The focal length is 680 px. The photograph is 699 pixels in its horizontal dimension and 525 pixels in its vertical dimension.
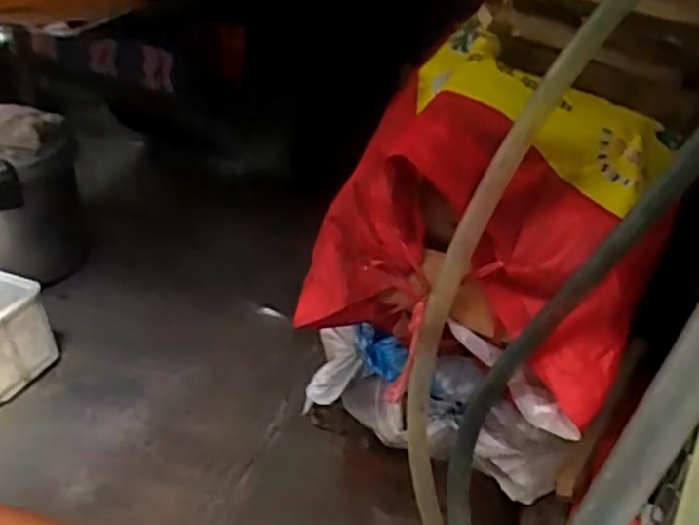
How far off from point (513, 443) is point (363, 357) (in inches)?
7.16

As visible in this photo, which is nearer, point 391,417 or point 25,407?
point 391,417

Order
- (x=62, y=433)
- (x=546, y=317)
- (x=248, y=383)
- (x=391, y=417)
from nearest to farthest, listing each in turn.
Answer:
1. (x=546, y=317)
2. (x=391, y=417)
3. (x=62, y=433)
4. (x=248, y=383)

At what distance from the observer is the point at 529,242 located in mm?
548

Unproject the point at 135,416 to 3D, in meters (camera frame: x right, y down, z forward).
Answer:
(-0.387, 0.279, 1.251)

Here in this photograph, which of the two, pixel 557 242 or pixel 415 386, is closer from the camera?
pixel 557 242

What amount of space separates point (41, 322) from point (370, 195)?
971 millimetres

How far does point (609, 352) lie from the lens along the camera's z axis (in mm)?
518

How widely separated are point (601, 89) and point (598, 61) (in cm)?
2.9

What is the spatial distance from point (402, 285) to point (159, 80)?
127.5 centimetres

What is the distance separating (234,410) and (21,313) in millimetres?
446

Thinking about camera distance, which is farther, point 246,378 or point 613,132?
point 246,378

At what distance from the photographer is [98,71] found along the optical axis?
1.962 m

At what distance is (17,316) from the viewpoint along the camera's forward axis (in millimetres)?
1295

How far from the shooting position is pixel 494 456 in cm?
64.7

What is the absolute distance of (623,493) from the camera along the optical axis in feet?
1.443

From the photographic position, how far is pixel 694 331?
383 millimetres

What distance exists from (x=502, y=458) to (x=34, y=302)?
999 mm

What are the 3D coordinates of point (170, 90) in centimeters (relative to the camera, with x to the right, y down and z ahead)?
(-43.5, -41.8, 167.2)

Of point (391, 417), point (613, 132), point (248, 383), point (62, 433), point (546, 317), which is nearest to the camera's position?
point (546, 317)

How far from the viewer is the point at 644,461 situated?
0.423 m

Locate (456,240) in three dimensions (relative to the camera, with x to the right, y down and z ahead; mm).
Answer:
(84, -17, 531)

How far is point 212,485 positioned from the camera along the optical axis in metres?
1.120
